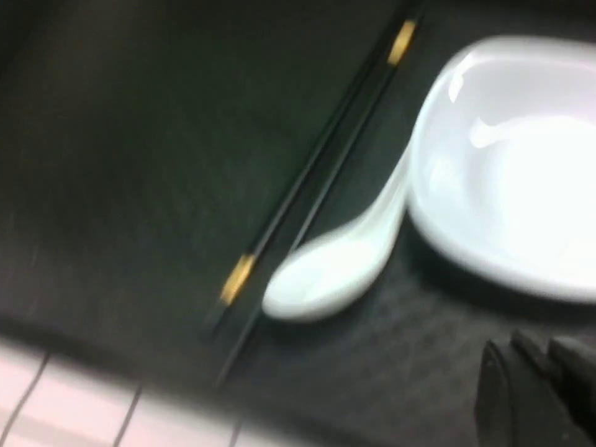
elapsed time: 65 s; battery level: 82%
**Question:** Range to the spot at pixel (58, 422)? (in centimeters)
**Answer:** 25.5 centimetres

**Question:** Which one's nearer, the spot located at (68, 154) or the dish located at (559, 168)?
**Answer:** the dish

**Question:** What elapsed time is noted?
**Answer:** The elapsed time noted is 65 s.

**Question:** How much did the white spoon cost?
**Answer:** The photo can't show what the spoon cost, so I can't tell.

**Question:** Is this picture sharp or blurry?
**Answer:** Rather blurry

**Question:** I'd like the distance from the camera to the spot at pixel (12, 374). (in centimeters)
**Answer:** 26.7 centimetres

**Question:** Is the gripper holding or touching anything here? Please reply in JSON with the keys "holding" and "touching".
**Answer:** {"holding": null, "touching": null}

